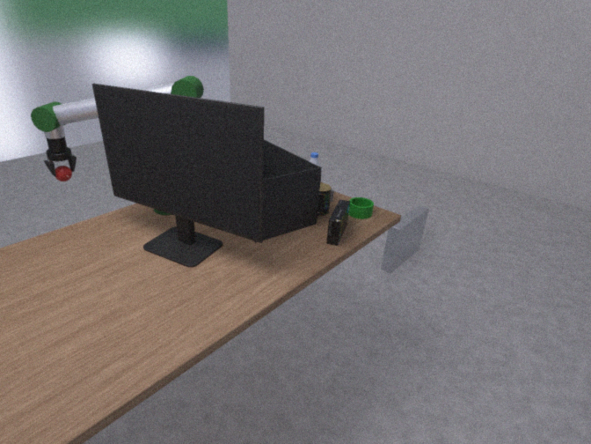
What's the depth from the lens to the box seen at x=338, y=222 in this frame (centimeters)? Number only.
123.6
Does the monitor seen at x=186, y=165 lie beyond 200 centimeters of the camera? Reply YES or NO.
NO
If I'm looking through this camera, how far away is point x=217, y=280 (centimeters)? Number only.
107.6
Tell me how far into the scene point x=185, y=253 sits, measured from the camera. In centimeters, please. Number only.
117.1
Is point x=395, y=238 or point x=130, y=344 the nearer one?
point x=130, y=344
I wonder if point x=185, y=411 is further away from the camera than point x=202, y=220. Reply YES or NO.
YES
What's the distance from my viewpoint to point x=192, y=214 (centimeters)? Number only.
113.5
